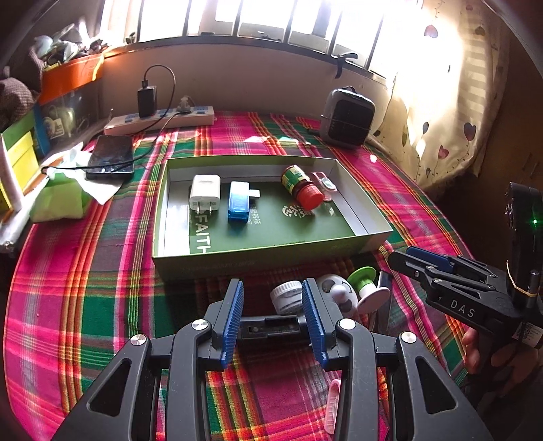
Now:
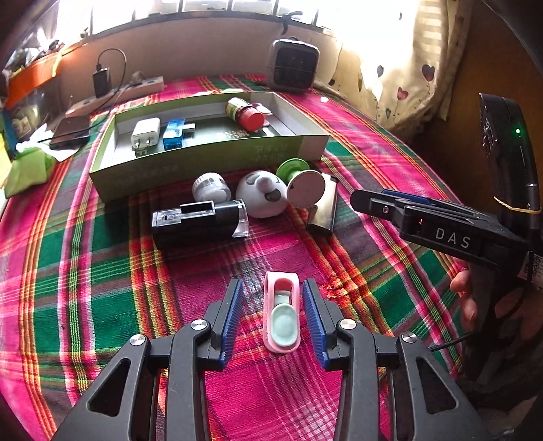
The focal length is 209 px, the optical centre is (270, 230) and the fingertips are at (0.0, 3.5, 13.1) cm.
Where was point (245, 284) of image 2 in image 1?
[315, 384]
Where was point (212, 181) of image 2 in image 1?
[295, 292]
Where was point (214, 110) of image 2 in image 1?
[273, 172]
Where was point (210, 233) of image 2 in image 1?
[290, 343]
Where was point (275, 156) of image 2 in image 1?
[343, 251]
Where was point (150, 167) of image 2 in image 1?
[225, 261]
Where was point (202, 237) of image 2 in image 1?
[281, 345]
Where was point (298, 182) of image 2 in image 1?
[370, 298]
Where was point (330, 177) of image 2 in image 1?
[388, 276]
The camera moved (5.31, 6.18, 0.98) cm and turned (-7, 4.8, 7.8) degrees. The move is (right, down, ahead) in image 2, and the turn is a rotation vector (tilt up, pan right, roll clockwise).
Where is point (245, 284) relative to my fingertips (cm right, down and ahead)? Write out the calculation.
Match in image 1: (315, 384)
Lens distortion: too large to triangulate
Depth by eye ≈ 13.1 cm
Right of the camera = (x - centre x) × depth / focal length = (245 - 270) × 13.1 / 209 = -1.6 cm
Down from the camera = (y - centre y) × depth / focal length = (284 - 230) × 13.1 / 209 = 3.4 cm
From the fingertips = (right, down, depth) - fingertips = (-1.6, 3.4, 13.1) - (0.0, 3.5, 13.1) = (-1.6, -0.1, 0.0) cm
Between the fingers? yes
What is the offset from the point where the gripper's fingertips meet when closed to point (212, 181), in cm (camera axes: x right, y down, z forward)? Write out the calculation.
Match in image 1: (295, 292)
Lens distortion: small
Without the rotation = (295, 292) rotated by (7, -4.8, -7.8) degrees = (283, 262)
Disparity in y = 262 - 181 = 81 px
Pixels from centre = 262 - 230 = 32 px
Depth = (focal length × move down - pixels from centre × move ahead) / disparity = (209 × 6.18 - 32 × 0.98) / 81 = (1291.62 - 31.36) / 81 = 1260.26 / 81 = 15.6 cm
Right of the camera ≈ -4.5 cm
Down from the camera ≈ -3.9 cm
From the fingertips = (right, down, depth) - fingertips = (-4.5, -3.9, 15.6) - (0.0, 3.5, 13.1) = (-4.5, -7.4, 2.5) cm
Between the fingers? no
